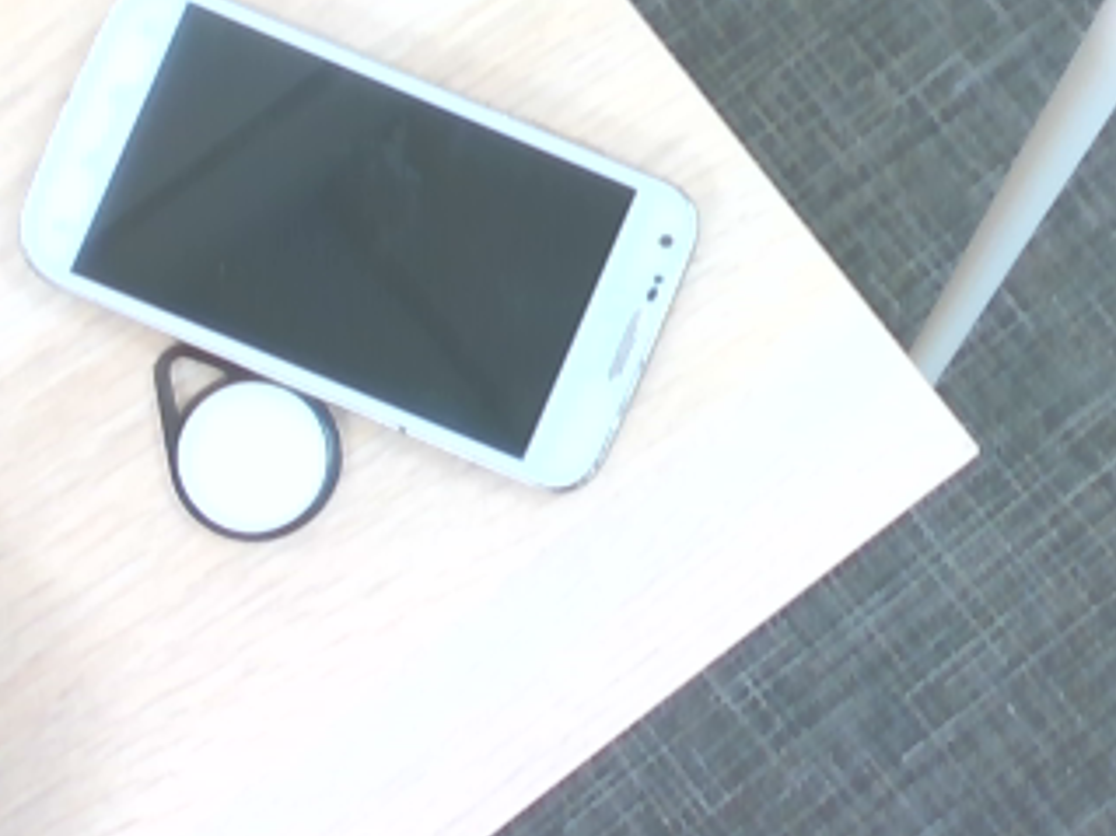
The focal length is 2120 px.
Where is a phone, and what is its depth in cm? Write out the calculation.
Pixel: (365, 232)
Endpoints: (62, 114), (650, 359)
Apparent size = sqrt((650 - 62)**2 + (359 - 114)**2) = 637 px
Actual size ~ 13.1 cm
Depth = focal length * actual size / apparent size = 2120 * 13.1 / 637 = 43.6 cm
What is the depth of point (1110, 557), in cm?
111.7
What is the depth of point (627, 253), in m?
0.439
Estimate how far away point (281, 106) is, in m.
0.440
